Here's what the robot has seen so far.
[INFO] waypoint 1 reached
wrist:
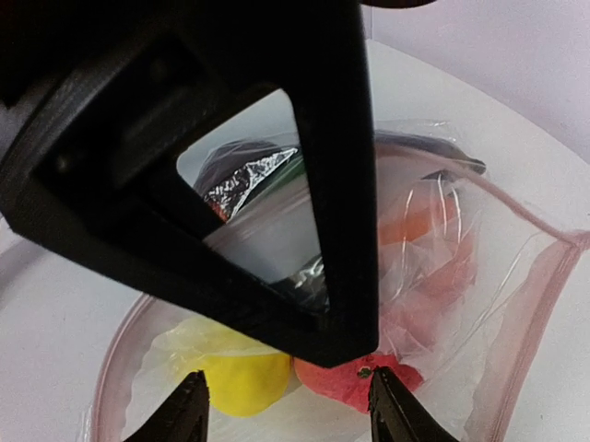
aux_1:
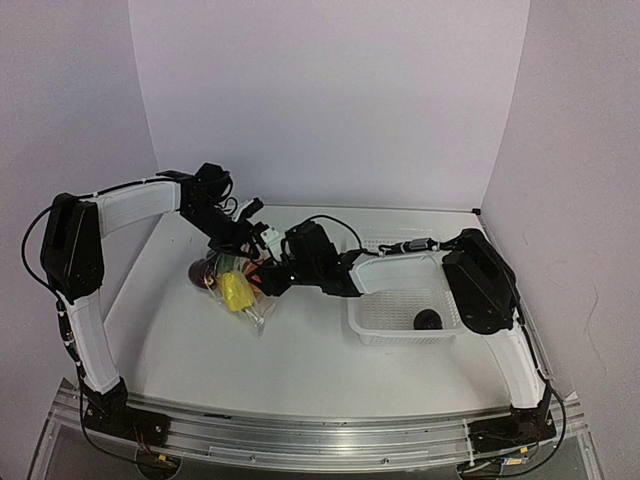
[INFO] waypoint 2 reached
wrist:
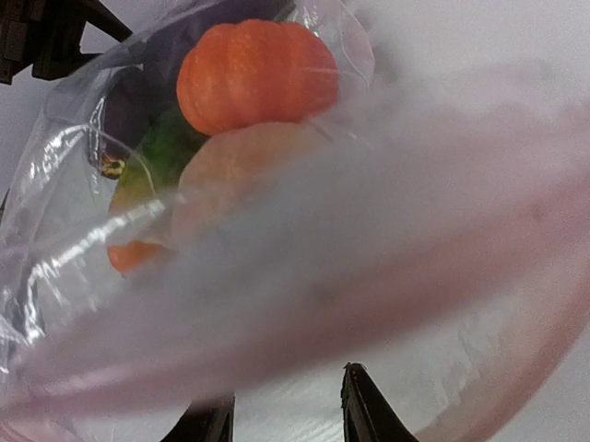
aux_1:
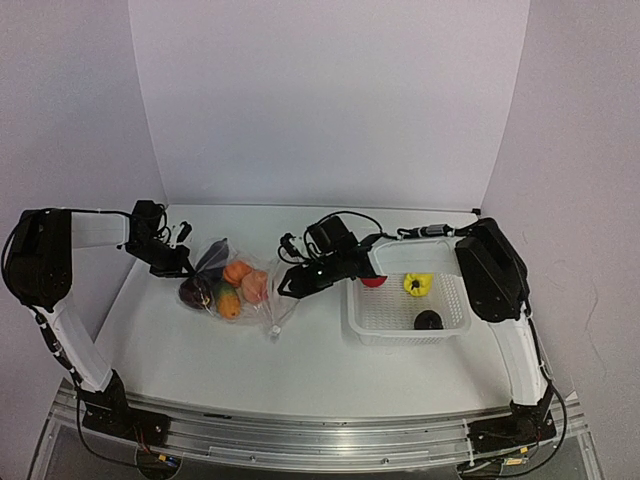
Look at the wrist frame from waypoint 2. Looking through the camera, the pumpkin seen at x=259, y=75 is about 145 mm away.
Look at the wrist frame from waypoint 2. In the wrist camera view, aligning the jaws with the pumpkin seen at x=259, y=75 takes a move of 12 mm to the left and 89 mm up.
